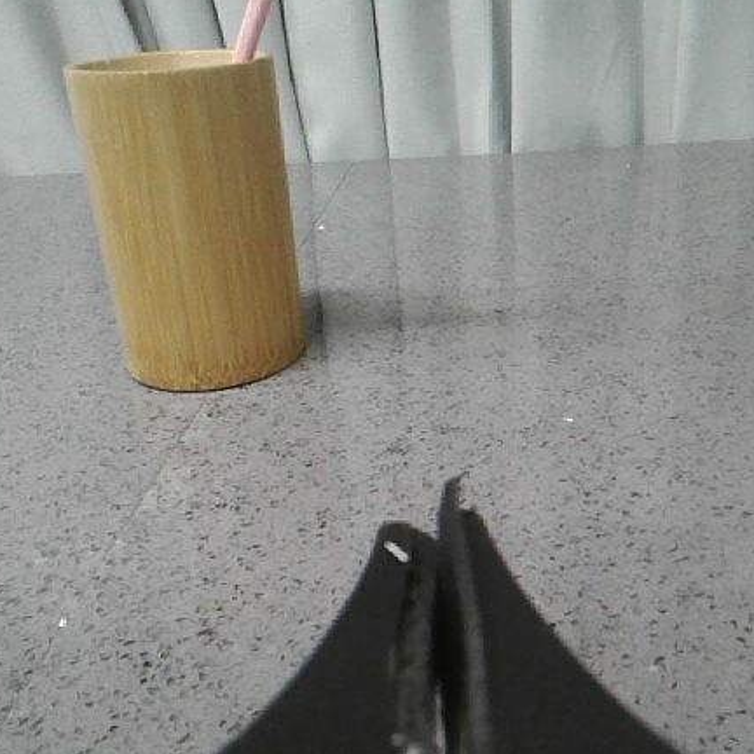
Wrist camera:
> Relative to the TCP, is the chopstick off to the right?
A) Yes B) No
B
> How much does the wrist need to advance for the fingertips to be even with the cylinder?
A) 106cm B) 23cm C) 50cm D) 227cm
B
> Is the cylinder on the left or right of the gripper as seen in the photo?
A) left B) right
A
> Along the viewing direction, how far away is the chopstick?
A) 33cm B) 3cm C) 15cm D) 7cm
A
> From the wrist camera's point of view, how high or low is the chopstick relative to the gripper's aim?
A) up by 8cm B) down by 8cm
A
